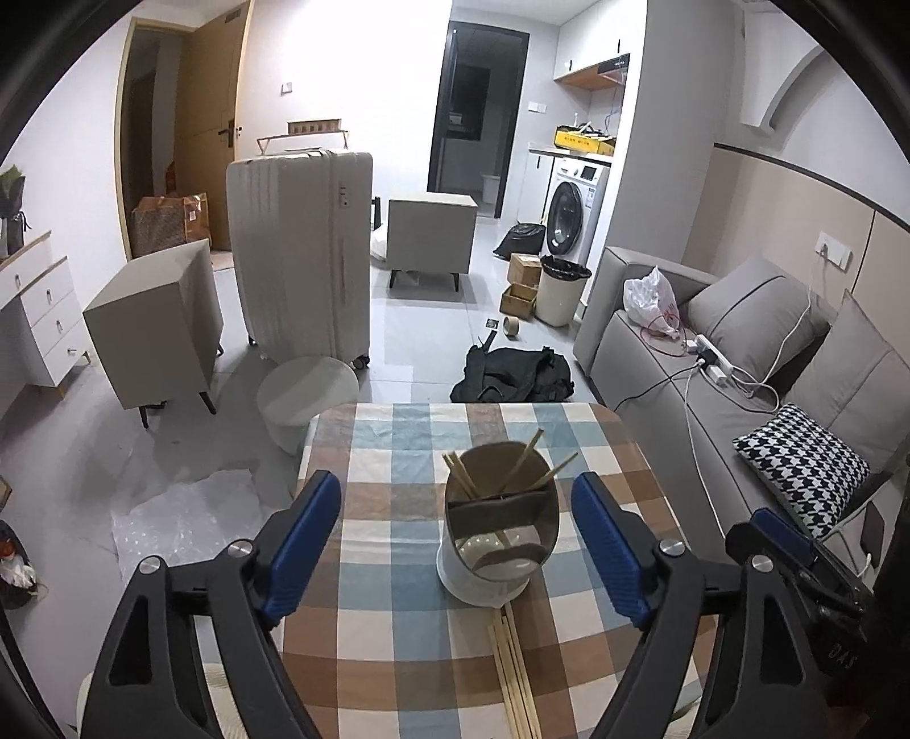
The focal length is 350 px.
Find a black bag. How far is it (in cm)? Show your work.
Position in the image: (512, 376)
Opposite edges: (463, 370), (569, 371)
Span in pixels = sqrt((569 - 463)^2 + (371 - 370)^2) = 106 px
Actual span: about 36.9 cm
Distance = focal length * actual span / span in pixels = 350 * 36.9 / 106 = 121.8 cm
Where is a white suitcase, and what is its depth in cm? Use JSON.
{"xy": [301, 256], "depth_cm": 80.4}
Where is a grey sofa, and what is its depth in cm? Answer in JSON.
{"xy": [668, 399], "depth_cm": 79.9}
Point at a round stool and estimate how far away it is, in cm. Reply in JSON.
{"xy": [307, 393], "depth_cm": 84.2}
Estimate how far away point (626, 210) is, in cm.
139.5
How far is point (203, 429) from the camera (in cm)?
90.1
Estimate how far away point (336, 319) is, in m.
0.994
